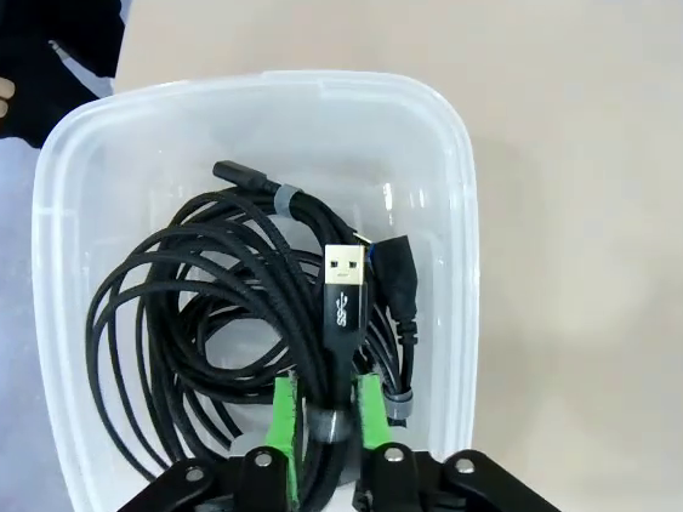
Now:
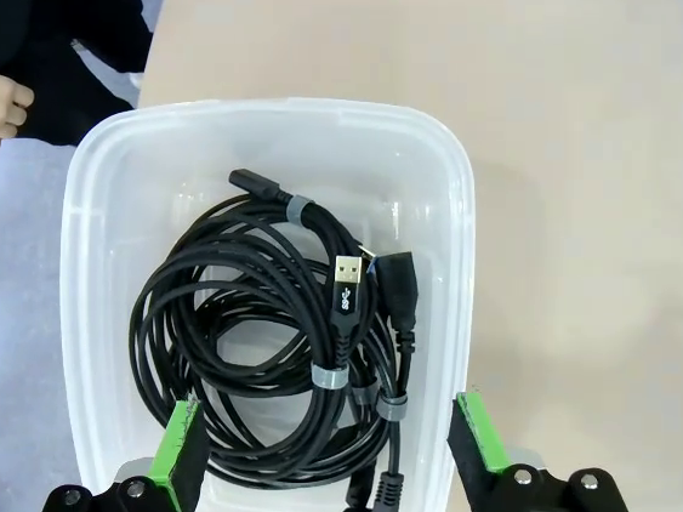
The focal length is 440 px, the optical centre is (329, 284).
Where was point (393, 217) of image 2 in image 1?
[386, 200]
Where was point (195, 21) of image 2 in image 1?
[169, 11]
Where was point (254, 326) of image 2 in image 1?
[245, 326]
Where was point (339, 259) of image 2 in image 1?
[330, 248]
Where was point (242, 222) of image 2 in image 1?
[225, 217]
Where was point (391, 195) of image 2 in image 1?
[382, 176]
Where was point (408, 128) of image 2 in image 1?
[397, 97]
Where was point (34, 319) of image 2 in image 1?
[27, 334]
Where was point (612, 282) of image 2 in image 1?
[618, 258]
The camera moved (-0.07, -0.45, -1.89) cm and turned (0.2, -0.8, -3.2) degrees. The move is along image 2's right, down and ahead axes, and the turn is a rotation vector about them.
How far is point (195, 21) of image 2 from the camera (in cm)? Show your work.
Match in image 1: (169, 11)
Lens distortion: too large to triangulate
Depth ≈ 30.1 cm
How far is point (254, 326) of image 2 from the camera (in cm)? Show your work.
Match in image 1: (245, 326)
Lens distortion: small
Corrected for the turn = (245, 326) rotated by (-0.2, 0.8, 3.2) degrees = (249, 323)
Parallax in x = 249 − 254 = -5 px, too small to triangulate
Depth ≈ 31.3 cm
